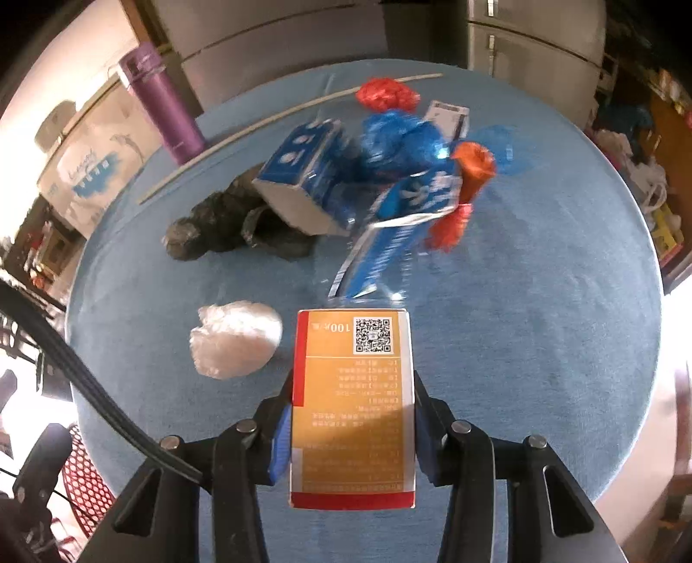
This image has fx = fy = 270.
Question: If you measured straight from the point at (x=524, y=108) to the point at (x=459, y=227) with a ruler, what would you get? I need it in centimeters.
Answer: 38.6

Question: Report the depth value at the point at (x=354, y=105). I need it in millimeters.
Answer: 308

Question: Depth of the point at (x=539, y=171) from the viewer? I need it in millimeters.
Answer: 209

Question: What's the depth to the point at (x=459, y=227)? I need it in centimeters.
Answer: 15.5

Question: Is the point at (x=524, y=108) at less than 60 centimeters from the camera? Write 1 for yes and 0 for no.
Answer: 1

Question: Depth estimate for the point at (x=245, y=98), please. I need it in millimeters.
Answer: 428

